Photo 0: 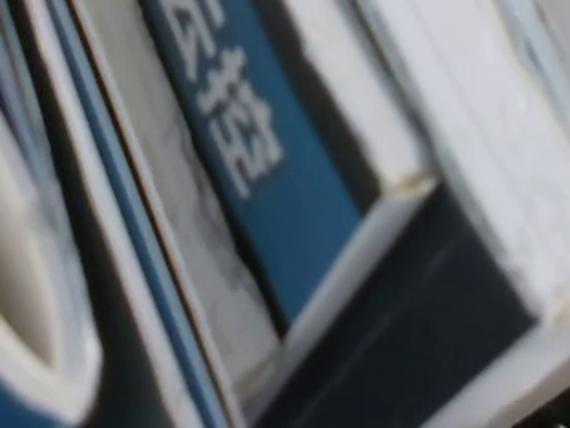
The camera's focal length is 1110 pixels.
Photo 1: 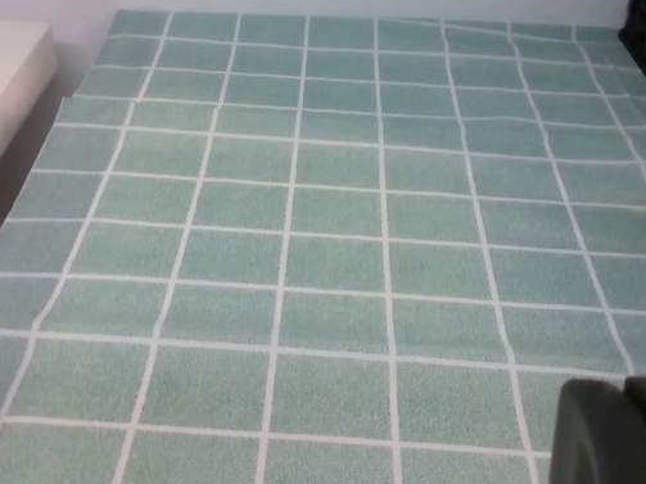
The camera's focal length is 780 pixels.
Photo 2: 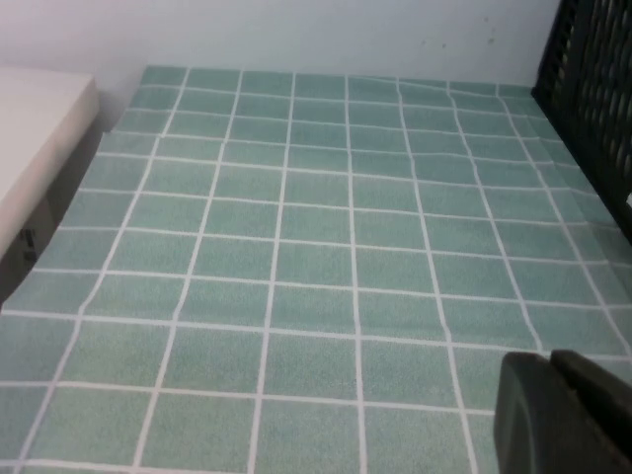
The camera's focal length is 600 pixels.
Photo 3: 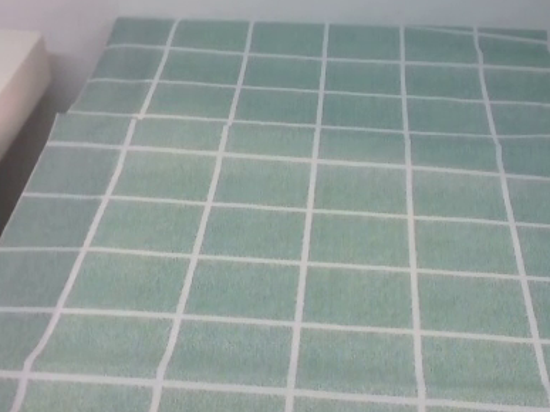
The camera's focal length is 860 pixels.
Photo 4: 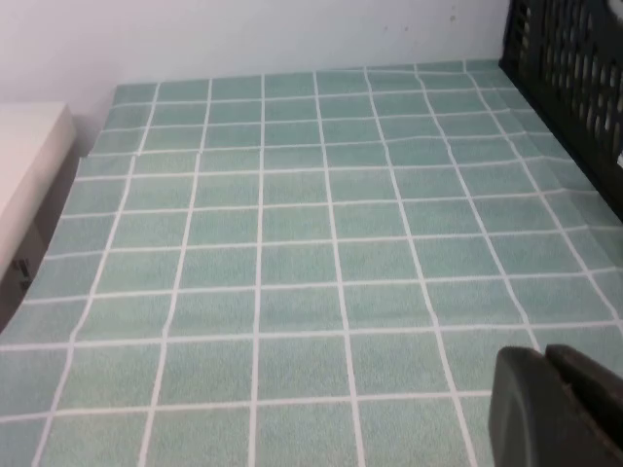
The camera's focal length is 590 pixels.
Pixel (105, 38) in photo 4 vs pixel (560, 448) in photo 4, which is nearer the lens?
pixel (560, 448) in photo 4
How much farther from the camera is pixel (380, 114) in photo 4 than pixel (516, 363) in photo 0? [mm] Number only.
424
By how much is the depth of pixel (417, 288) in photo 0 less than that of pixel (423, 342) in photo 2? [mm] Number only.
240
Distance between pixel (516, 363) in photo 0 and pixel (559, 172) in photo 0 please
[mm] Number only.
14
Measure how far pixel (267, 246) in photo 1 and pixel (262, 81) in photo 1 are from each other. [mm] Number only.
163
